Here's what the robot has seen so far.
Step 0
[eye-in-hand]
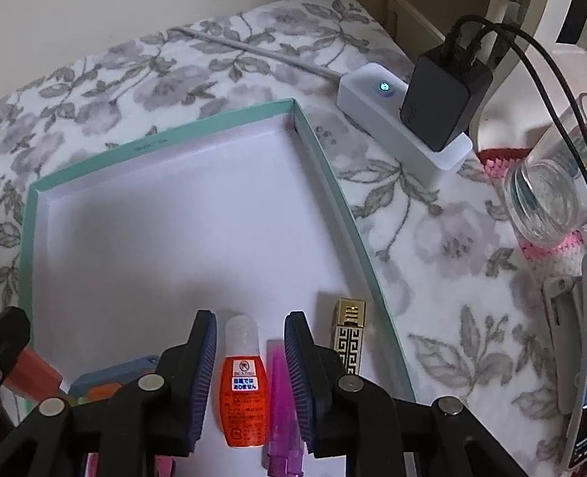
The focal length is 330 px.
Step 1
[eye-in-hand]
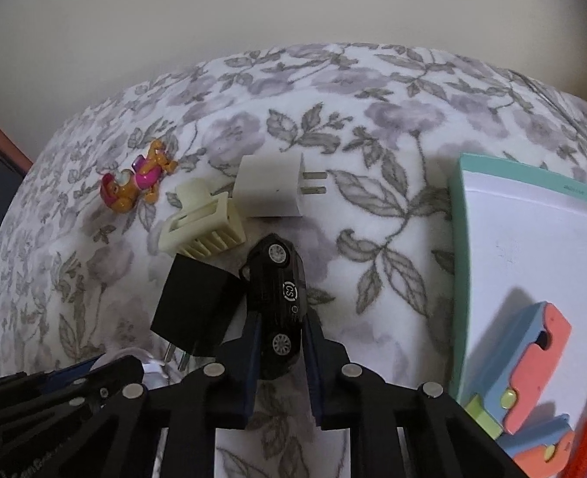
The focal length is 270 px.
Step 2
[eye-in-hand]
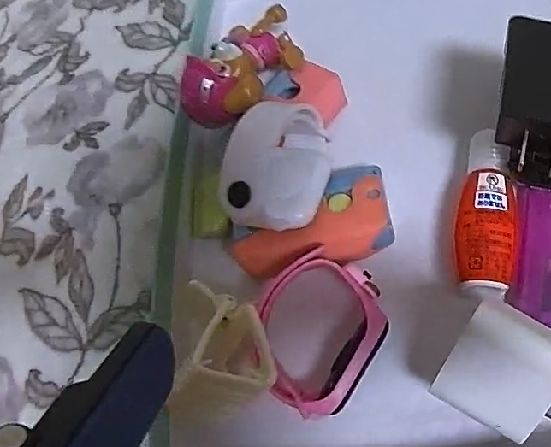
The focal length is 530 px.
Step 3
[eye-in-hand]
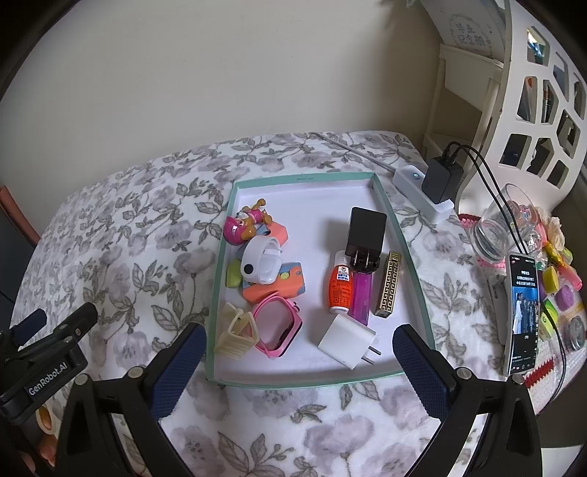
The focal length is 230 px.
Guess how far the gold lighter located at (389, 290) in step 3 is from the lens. Approx. 23.1 cm
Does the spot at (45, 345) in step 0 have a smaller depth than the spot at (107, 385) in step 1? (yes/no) No
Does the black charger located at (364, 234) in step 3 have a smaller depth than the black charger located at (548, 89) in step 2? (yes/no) No
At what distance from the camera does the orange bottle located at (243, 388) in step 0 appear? Approx. 16.2 cm
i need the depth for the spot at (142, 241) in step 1 Approx. 20.0 cm
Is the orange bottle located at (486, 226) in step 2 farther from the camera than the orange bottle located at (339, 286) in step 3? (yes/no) No
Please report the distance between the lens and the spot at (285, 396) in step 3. Approx. 19.9 cm
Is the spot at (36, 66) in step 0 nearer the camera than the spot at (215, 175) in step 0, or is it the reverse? The spot at (215, 175) in step 0
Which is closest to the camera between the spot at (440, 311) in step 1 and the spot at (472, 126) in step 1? The spot at (440, 311) in step 1
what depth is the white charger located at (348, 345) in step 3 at Approx. 19.3 cm
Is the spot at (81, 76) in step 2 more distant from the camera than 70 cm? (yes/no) No
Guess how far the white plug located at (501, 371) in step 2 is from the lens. Approx. 16.5 cm
